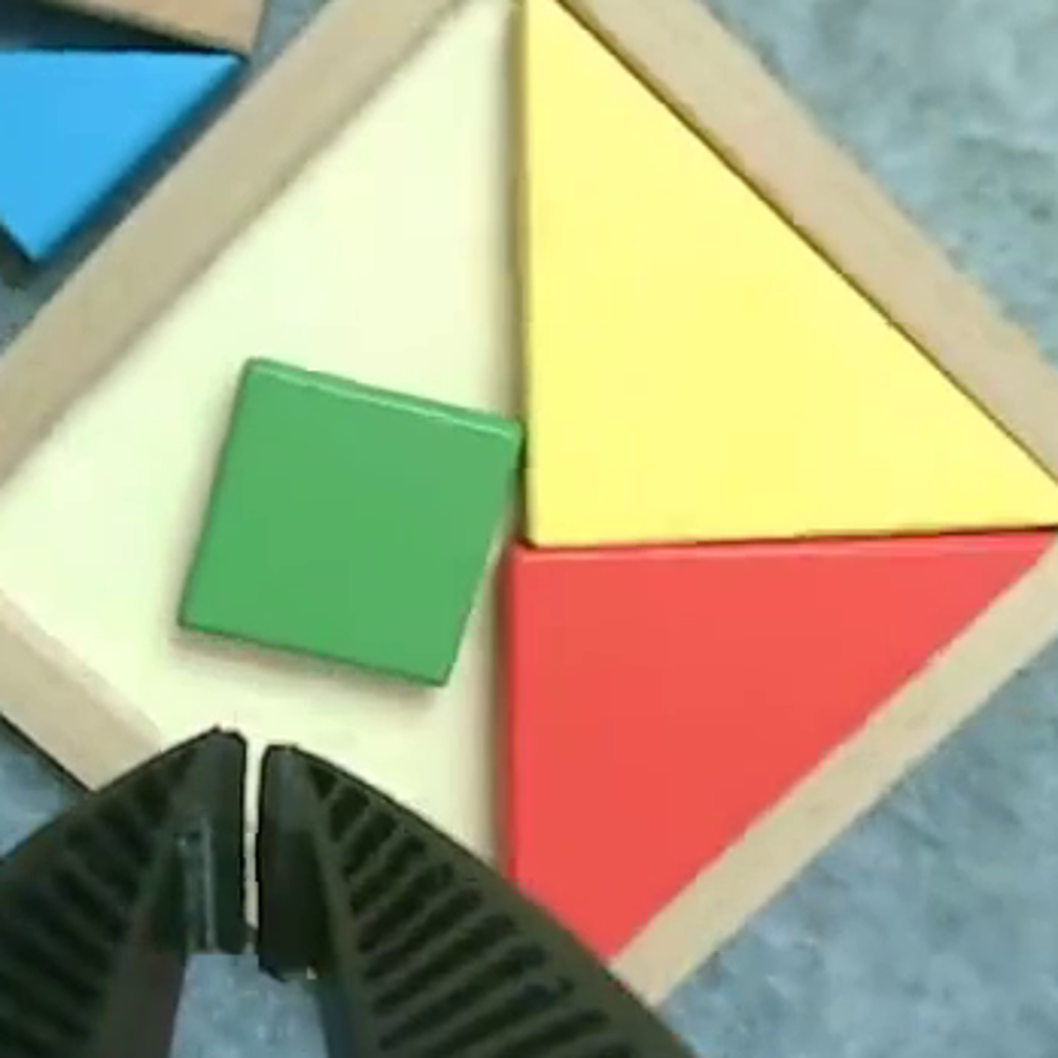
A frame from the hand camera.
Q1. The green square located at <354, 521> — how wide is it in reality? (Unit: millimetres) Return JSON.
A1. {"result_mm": 36}

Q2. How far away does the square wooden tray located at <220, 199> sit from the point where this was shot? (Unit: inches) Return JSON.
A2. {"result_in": 6.5}

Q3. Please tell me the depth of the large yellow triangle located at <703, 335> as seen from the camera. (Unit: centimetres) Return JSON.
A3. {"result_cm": 16.5}

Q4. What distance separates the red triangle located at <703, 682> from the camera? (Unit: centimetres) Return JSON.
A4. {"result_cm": 17.2}

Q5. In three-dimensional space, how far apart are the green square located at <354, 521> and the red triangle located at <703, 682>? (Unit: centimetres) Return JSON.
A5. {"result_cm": 4.8}

